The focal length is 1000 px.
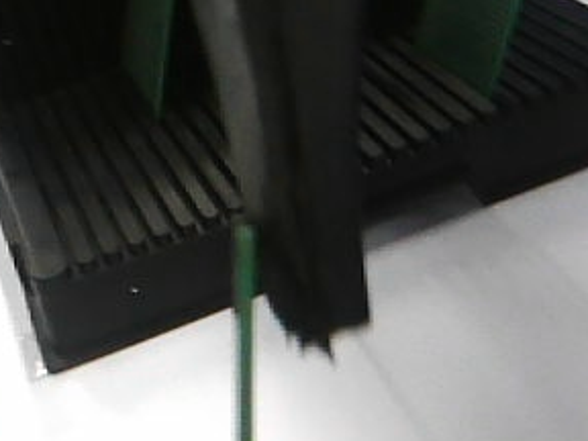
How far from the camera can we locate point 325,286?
0.11m

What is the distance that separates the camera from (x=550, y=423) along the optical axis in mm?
321

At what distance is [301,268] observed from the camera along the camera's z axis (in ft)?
0.35

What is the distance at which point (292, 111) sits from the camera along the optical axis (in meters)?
0.10

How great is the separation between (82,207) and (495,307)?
0.15 metres

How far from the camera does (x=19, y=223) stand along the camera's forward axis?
0.37 metres

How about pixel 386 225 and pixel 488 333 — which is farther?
pixel 386 225

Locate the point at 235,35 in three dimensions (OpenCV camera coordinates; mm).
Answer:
(-6, -19, 103)

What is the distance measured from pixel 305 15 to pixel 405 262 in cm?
28.6

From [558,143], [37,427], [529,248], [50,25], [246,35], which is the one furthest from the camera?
[50,25]

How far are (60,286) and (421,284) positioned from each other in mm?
131

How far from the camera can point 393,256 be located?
38.6 centimetres

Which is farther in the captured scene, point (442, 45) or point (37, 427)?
point (442, 45)

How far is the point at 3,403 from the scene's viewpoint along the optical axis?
0.35m

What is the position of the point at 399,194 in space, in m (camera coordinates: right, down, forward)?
(0.040, -0.009, 0.385)

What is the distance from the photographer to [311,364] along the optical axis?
0.35 metres

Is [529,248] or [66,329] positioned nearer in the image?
[66,329]

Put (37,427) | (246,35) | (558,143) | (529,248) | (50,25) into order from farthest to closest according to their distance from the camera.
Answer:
(50,25), (558,143), (529,248), (37,427), (246,35)

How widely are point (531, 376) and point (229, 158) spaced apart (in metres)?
0.14

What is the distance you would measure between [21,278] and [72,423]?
0.07 m

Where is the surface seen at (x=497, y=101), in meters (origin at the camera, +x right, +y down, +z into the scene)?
(0.077, -0.045, 0.393)

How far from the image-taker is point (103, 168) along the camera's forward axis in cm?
39.2
